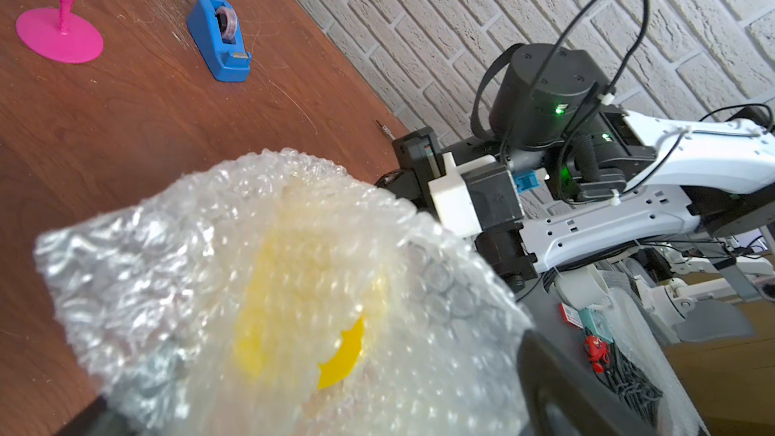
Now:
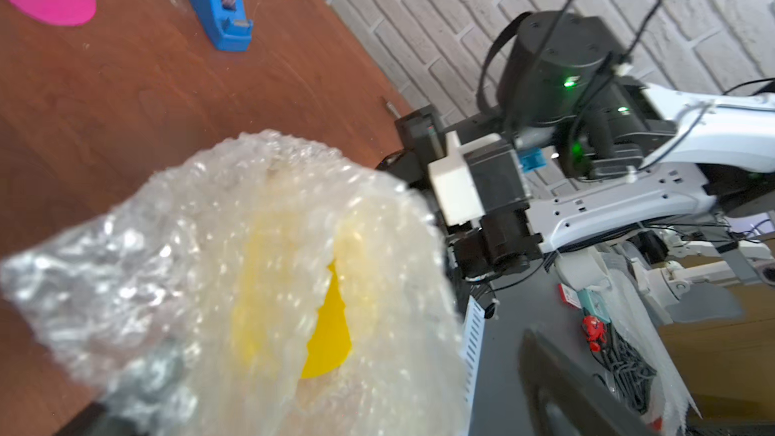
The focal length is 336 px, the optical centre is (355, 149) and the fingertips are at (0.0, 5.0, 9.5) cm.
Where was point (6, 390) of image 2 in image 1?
[9, 415]
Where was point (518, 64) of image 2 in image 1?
[511, 91]
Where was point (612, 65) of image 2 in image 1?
[598, 94]
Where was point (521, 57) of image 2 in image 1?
[514, 84]
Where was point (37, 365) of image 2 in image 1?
[38, 391]
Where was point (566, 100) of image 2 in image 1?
[555, 126]
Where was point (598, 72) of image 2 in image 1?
[584, 101]
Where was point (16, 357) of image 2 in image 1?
[20, 384]
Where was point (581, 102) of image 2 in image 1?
[568, 129]
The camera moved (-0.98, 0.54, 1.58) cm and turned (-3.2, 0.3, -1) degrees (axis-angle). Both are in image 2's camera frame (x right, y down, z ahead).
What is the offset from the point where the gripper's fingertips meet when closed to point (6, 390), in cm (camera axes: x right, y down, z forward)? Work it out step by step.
Match in image 1: (9, 415)
Lens distortion: small
Corrected for the turn = (9, 415) rotated by (3.2, -0.3, 1) degrees = (15, 381)
Parallax in x = 15 - 6 = 9 px, too small to triangulate
Estimated depth ≈ 21.2 cm
Right of the camera ≈ -22.2 cm
Down from the camera ≈ 14.3 cm
From the fingertips = (right, down, depth) - fingertips = (-22.2, 14.3, 21.2) - (0.0, 5.0, 9.5) = (-22.2, 9.3, 11.7) cm
Is that point where the fingertips would close? no
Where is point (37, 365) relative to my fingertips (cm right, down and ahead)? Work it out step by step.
Match in image 1: (38, 391)
Lens distortion: small
Corrected for the turn = (38, 391) rotated by (3.2, -0.3, 1) degrees = (43, 359)
Parallax in x = 43 - 37 = 6 px, too small to triangulate
Estimated depth ≈ 22.5 cm
Right of the camera ≈ -21.4 cm
Down from the camera ≈ 13.6 cm
From the fingertips = (right, down, depth) - fingertips = (-21.4, 13.6, 22.5) - (0.0, 5.0, 9.5) = (-21.4, 8.6, 13.0) cm
Is that point where the fingertips would close? no
